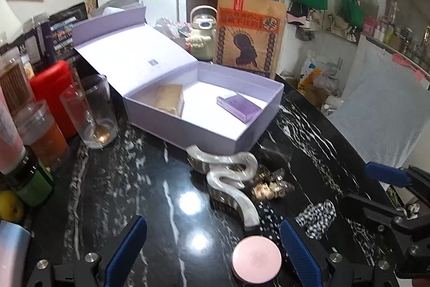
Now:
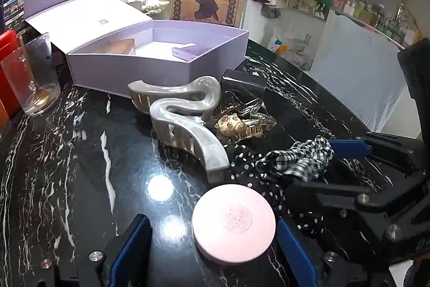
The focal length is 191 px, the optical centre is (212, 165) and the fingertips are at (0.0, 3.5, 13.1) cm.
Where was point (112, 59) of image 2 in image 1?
[168, 117]
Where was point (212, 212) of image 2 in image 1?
[244, 252]
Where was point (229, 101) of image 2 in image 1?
[262, 171]
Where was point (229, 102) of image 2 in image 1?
[262, 172]
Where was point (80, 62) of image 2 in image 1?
[136, 107]
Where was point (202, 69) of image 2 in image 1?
[244, 142]
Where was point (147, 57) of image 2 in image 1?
[202, 127]
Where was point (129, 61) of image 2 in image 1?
[185, 124]
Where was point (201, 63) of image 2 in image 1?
[244, 138]
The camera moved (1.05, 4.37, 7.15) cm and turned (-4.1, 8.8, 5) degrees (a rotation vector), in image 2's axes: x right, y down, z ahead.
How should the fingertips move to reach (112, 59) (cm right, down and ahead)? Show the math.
In image 1: (168, 117)
Lens distortion: too large to triangulate
Depth ≈ 17.0 cm
Right of the camera ≈ -11.3 cm
Down from the camera ≈ -12.1 cm
Offset = (right, down, depth) − fingertips = (-11.3, -12.1, 17.0) − (0.0, 3.5, 13.1) = (-11.3, -15.6, 3.9) cm
Would closing now pinch that exact spot? no
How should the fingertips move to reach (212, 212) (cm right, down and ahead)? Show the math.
In image 1: (244, 252)
Lens distortion: too large to triangulate
Depth ≈ 10.6 cm
Right of the camera = (x − centre x) × depth ÷ focal length = (212 − 212) × 10.6 ÷ 191 = 0.0 cm
Down from the camera = (y − centre y) × depth ÷ focal length = (212 − 165) × 10.6 ÷ 191 = 2.6 cm
Offset = (right, down, depth) − fingertips = (0.0, 2.6, 10.6) − (0.0, 3.5, 13.1) = (0.0, -0.9, -2.5) cm
Would closing now pinch that exact spot? maybe
